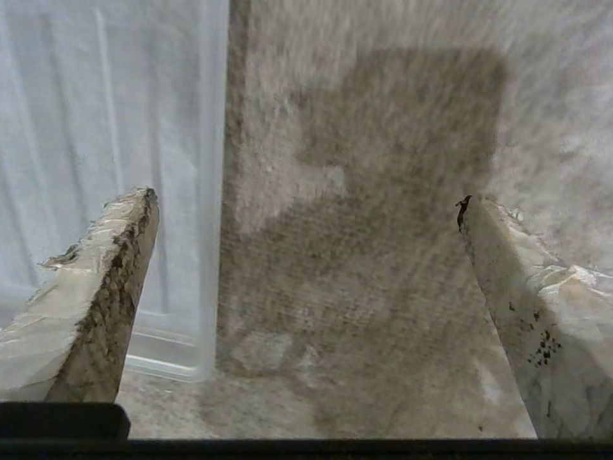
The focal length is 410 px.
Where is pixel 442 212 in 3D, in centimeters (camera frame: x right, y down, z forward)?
(4.7, -0.6, 14.9)

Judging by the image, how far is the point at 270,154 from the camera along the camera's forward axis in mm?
145

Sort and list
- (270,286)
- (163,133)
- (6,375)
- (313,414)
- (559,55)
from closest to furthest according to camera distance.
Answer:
(6,375)
(559,55)
(163,133)
(270,286)
(313,414)

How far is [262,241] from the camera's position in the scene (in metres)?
0.164

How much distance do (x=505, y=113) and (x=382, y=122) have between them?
3.6 cm

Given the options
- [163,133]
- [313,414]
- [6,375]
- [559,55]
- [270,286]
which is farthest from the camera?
[313,414]

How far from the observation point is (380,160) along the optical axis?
0.142 metres

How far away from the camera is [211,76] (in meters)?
0.133

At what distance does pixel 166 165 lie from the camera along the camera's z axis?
152 mm

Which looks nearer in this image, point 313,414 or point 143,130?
point 143,130

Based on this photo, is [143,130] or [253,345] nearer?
[143,130]

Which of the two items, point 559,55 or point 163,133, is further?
point 163,133

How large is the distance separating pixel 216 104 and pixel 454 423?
0.613 ft

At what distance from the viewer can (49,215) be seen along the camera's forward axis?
171 millimetres

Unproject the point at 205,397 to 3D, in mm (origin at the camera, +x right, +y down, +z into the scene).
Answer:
(-56, 93, 224)

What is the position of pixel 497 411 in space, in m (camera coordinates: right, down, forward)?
(0.090, 0.086, 0.200)

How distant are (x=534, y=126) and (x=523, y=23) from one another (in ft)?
0.100

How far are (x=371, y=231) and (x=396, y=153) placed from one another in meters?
0.031

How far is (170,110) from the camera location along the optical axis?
141 millimetres

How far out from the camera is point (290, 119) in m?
0.138

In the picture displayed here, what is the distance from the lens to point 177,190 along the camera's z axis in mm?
157

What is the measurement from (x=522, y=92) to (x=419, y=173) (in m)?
0.037

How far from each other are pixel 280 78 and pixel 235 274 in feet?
0.274
